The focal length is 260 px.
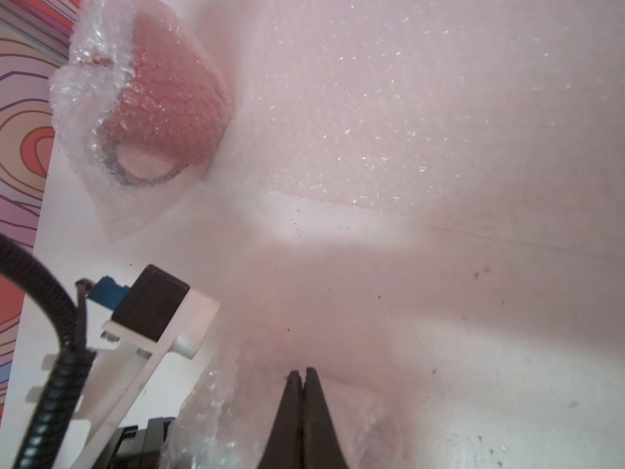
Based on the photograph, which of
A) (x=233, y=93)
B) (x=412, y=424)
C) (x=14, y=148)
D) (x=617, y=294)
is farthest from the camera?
(x=14, y=148)

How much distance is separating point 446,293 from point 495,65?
12.6 cm

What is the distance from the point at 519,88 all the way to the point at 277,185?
0.161m

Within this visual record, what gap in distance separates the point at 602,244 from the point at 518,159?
0.170 feet

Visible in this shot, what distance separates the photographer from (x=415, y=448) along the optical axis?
0.483 feet

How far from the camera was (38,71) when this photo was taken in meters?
0.462

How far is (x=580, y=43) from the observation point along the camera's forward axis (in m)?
0.139

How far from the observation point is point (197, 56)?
20.2 cm

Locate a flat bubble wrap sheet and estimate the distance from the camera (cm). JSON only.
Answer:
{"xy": [390, 122], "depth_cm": 17.6}

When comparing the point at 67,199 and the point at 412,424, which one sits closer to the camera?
the point at 412,424

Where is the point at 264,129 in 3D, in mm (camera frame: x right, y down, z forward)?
(-41, -83, 223)

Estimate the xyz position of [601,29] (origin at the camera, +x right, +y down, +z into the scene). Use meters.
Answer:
(0.146, -0.097, 0.136)

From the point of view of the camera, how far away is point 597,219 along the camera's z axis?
4.99 inches

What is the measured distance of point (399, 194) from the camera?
16.7 cm

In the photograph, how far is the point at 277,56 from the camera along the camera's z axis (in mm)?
227

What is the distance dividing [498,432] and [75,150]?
298mm

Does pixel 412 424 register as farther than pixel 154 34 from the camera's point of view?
No

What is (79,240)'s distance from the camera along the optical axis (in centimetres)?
35.5
